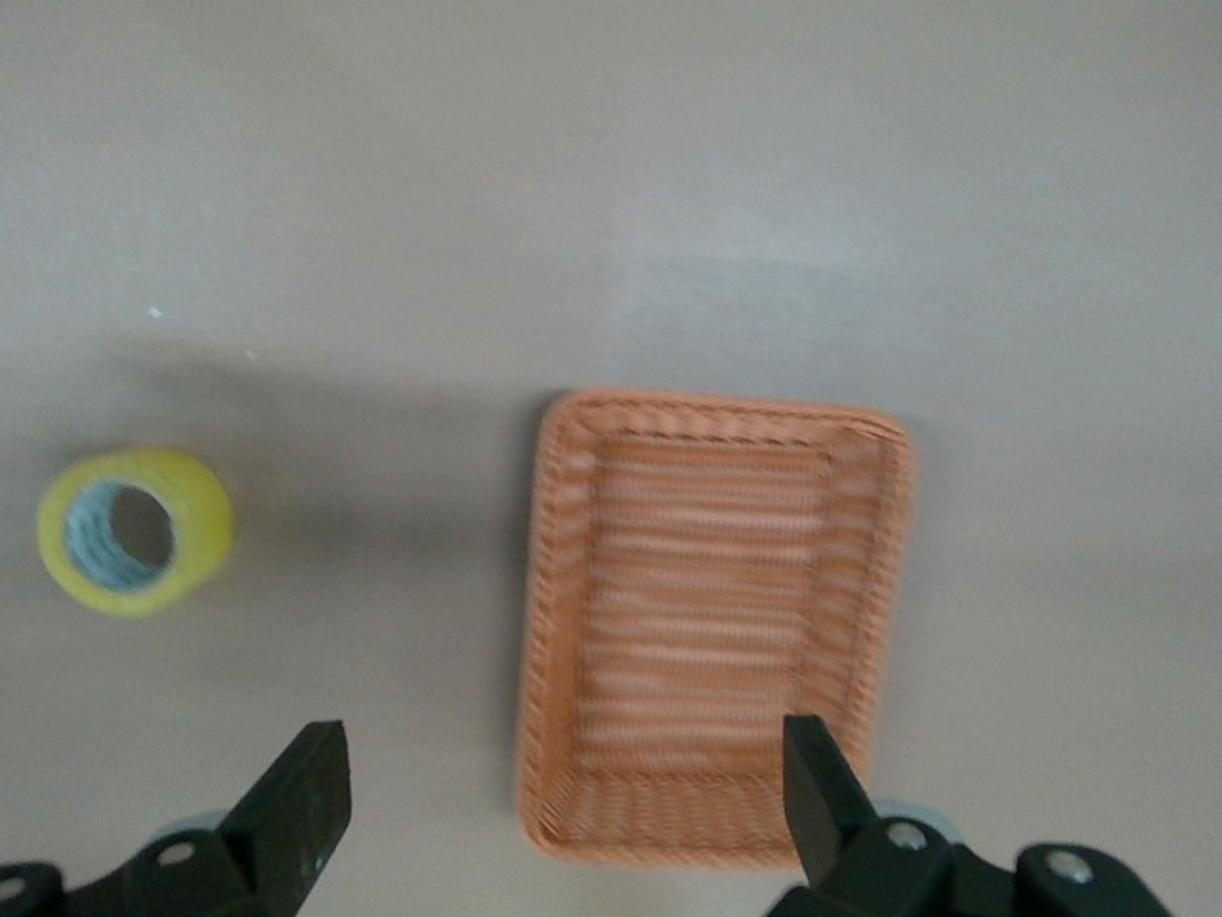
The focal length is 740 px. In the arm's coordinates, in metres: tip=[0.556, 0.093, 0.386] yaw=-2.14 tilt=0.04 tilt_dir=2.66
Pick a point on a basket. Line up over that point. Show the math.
Basket: pixel (715, 535)
Spot straight below the gripper: (593, 463)
Offset right in the image ≈ 0.090 m
Offset up in the image ≈ -0.057 m
Image right, in the arm's axes = (cos(yaw), sin(yaw)) = (cos(-2.14), sin(-2.14)) = (-0.539, -0.842)
Image up, in the arm's axes = (-sin(yaw), cos(yaw)) = (0.842, -0.539)
Move = offset right × image right + offset up × image up = 0.090 × (-0.539, -0.842) + (-0.057) × (0.842, -0.539) = (-0.097, -0.045) m
Goal = tip + move = (0.556, 0.093) + (-0.097, -0.045) = (0.459, 0.048) m
Length of the move = √((-0.097)² + (-0.045)²) = 0.107 m
Lined up to begin with (within 0.02 m)? 0.107 ≥ 0.02, so no
